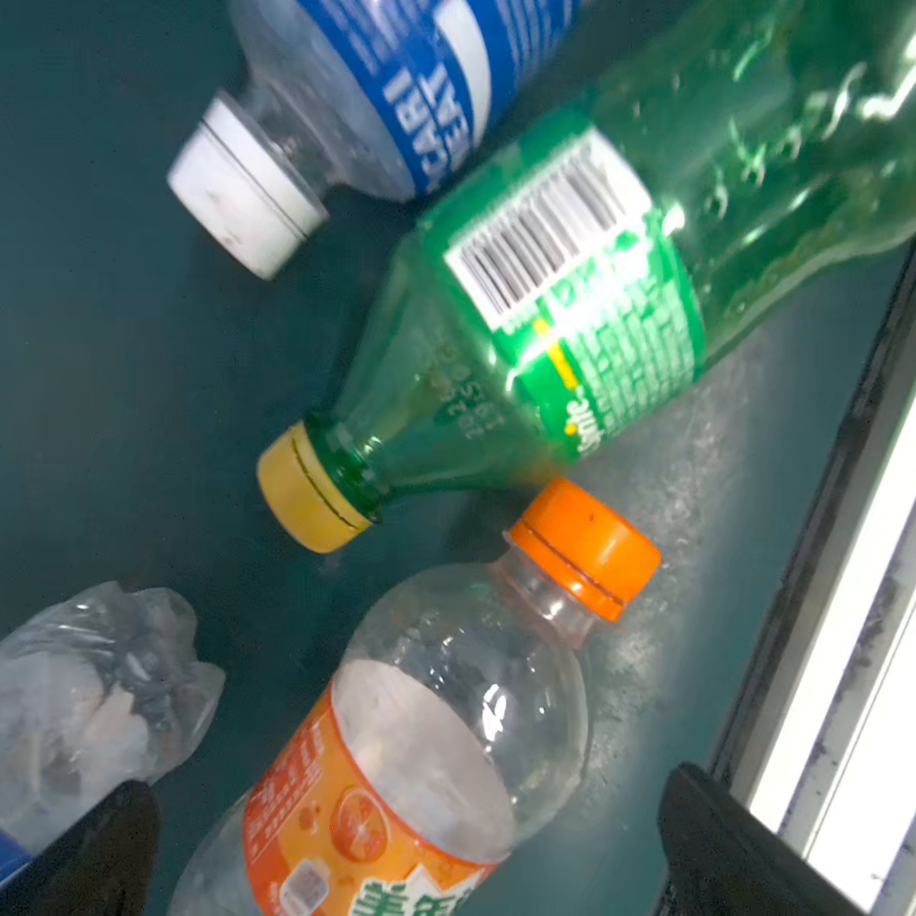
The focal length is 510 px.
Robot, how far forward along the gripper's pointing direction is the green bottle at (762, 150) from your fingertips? about 1.6in
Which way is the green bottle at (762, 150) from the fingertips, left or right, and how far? right 2.4in
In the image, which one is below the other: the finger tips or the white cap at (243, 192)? the finger tips
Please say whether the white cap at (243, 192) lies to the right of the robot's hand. no
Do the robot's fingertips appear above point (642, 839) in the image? yes
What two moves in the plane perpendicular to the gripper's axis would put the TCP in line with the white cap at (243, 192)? left 1.4in, up 3.6in
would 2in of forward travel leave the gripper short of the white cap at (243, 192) yes
